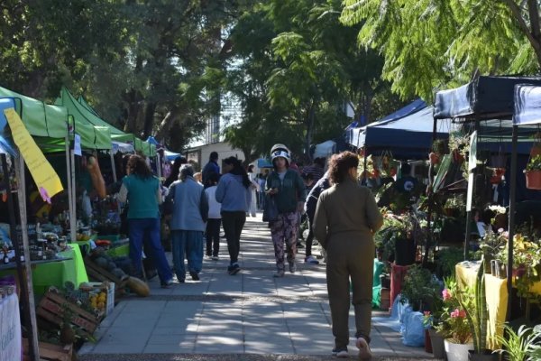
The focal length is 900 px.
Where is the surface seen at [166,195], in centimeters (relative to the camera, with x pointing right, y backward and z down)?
(-156, -1356, 22)

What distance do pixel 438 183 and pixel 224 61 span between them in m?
19.2

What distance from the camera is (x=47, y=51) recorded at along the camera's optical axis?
19.3m

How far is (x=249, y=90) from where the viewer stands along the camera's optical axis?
26422mm

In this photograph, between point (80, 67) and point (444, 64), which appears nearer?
point (444, 64)

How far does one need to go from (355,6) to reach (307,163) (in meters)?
14.6

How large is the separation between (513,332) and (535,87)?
5.92 feet

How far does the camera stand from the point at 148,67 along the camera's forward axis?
3438 cm

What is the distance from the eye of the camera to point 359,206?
25.5ft

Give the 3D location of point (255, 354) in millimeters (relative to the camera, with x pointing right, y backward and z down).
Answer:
(-133, -8070, 1549)

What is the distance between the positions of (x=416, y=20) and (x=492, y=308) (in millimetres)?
4186

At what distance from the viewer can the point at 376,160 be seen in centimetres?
1530

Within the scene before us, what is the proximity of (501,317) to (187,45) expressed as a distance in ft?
104

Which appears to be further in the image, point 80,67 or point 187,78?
point 187,78

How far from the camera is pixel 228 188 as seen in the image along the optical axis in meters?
14.0

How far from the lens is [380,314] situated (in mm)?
10289

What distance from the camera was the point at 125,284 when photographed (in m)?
11.4

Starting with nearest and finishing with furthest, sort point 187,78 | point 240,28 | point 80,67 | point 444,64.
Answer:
point 444,64
point 80,67
point 240,28
point 187,78

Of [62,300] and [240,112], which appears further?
[240,112]

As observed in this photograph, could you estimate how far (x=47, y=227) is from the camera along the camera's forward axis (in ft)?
34.6

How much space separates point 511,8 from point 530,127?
155cm

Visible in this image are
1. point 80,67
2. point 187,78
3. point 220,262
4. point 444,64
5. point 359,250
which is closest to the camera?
point 359,250

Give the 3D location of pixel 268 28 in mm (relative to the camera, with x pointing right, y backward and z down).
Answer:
(-63, -25328, -4256)
